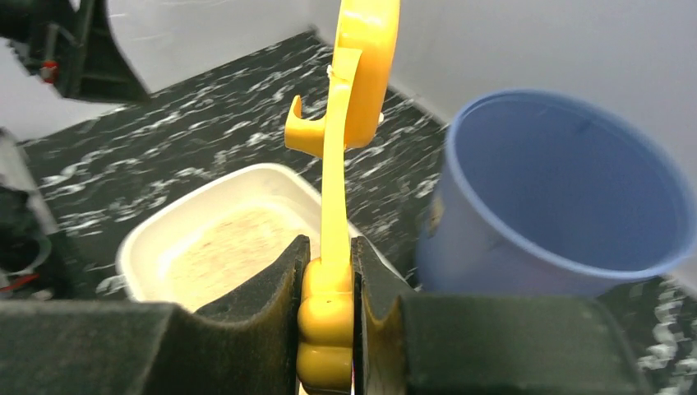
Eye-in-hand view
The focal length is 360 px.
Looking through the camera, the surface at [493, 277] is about 353 millimetres away.
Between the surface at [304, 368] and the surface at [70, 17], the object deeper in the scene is the surface at [70, 17].
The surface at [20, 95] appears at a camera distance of 655 millimetres.
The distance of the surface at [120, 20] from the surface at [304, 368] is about 842 millimetres.
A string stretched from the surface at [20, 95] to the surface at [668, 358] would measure 1170 millimetres.
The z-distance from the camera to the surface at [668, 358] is 521 millimetres.
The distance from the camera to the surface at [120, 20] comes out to 693 millimetres.
